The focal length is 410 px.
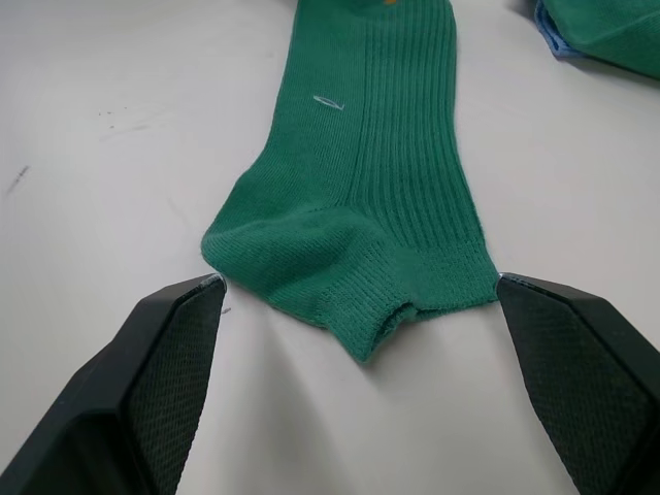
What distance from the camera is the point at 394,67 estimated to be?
0.610 ft

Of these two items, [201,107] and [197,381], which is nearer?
[197,381]

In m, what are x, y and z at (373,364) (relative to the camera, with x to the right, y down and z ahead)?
(0.013, 0.035, 0.119)

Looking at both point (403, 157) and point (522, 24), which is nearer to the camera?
point (403, 157)

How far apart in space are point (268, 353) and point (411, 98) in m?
0.12

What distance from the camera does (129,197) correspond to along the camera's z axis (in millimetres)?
157

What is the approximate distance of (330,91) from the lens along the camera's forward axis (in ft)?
0.59

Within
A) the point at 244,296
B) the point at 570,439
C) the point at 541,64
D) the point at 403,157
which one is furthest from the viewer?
the point at 541,64

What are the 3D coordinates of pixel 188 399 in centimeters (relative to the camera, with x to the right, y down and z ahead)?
(-2.7, 2.9, 7.6)

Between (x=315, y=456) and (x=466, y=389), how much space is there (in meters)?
0.05

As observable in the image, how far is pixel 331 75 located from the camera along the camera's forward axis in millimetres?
184

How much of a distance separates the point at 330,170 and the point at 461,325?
0.238ft

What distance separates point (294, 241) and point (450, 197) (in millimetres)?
62

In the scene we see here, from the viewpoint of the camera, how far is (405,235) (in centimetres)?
13.9

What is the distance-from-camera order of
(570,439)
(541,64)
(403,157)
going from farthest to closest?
1. (541,64)
2. (403,157)
3. (570,439)

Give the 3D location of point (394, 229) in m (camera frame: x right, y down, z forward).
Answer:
(0.023, -0.006, 0.140)

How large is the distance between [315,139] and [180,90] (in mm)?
76

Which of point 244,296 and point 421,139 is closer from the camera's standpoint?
point 244,296

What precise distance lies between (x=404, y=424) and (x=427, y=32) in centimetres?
17.7

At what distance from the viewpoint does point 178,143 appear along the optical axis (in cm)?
17.0

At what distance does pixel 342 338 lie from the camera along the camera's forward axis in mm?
115

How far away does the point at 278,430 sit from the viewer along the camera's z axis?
111mm

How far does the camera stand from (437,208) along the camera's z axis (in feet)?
0.47
